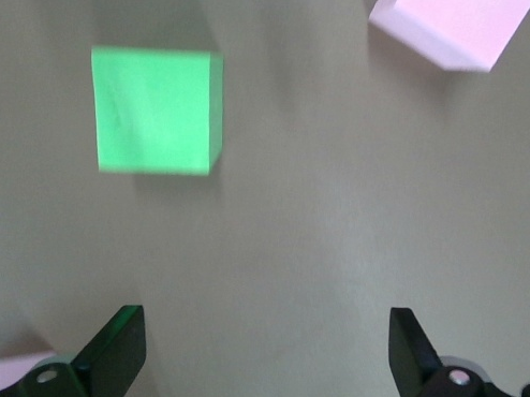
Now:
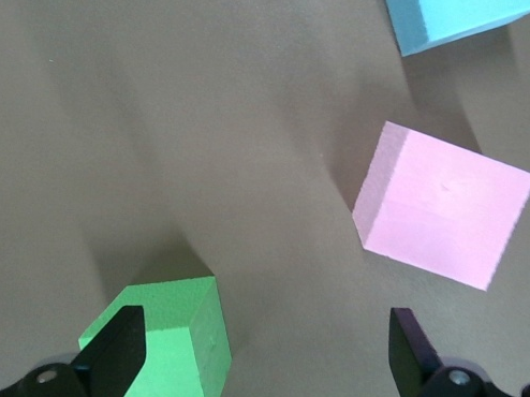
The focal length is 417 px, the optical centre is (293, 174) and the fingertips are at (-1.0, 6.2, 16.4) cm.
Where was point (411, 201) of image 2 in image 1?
out of view
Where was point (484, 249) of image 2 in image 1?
[498, 30]
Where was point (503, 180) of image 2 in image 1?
out of view
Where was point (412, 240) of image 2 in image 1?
[438, 6]
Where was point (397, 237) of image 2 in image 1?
out of view
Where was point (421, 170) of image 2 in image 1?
out of view
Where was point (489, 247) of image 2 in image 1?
[503, 29]
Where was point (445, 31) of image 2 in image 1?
out of view
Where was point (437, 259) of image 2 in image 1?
[456, 30]
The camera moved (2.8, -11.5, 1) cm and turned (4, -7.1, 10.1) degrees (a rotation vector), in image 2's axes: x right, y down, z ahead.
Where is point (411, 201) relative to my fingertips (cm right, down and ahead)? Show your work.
Match in image 1: out of view, so can't triangulate
Depth by eye ≈ 19.2 cm
Right of the camera = (x - centre x) * depth / focal length = (411 - 293) * 19.2 / 417 = 5.4 cm
Down from the camera = (y - centre y) * depth / focal length = (201 - 174) * 19.2 / 417 = 1.2 cm
From the fingertips = (right, down, depth) - fingertips = (5.4, 1.2, 19.2) - (-1.0, 6.2, 16.4) = (6.4, -5.0, 2.8) cm
Between the fingers? no
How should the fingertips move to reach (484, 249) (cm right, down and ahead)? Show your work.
Match in image 1: (498, 30)
Lens distortion: small
Corrected for the turn = (498, 30) rotated by (-4, 7.1, -10.1) degrees = (532, 14)
Shift in y = 14 - 249 = -235 px
Pixels from centre = 14 - 174 = -160 px
Depth = (focal length * move down - pixels from centre * move ahead) / shift = (417 * (-11.5) - (-160) * 1) / (-235) = (-4795.5 - (-160)) / (-235) = -4635.5 / (-235) = 19.7 cm
Right of the camera = (x - centre x) * depth / focal length = (484 - 293) * 19.7 / 417 = 9.0 cm
Down from the camera = (y - centre y) * depth / focal length = (249 - 174) * 19.7 / 417 = 3.5 cm
From the fingertips = (right, down, depth) - fingertips = (9.0, 3.5, 19.7) - (-1.0, 6.2, 16.4) = (10.0, -2.7, 3.3) cm
Between the fingers? no
